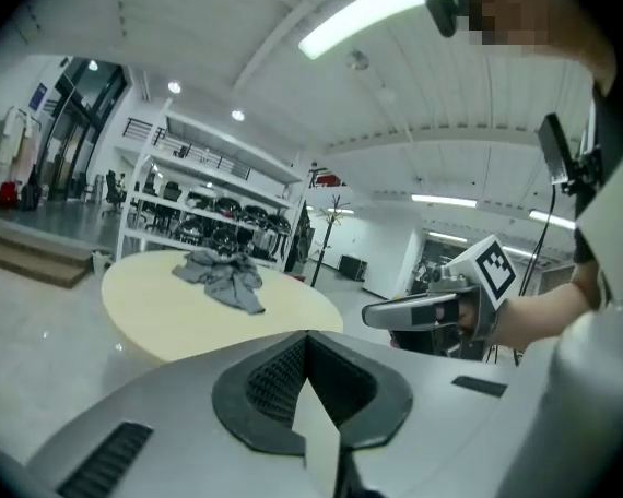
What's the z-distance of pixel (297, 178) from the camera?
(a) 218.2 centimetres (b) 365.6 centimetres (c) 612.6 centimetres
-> a
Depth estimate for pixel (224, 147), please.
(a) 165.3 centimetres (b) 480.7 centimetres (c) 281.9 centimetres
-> a
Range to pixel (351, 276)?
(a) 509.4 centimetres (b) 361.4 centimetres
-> a
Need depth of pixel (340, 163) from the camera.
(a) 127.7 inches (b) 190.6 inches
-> a
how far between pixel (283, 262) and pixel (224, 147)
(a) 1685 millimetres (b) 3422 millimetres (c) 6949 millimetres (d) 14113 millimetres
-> a
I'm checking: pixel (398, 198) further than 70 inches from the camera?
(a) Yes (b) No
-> a
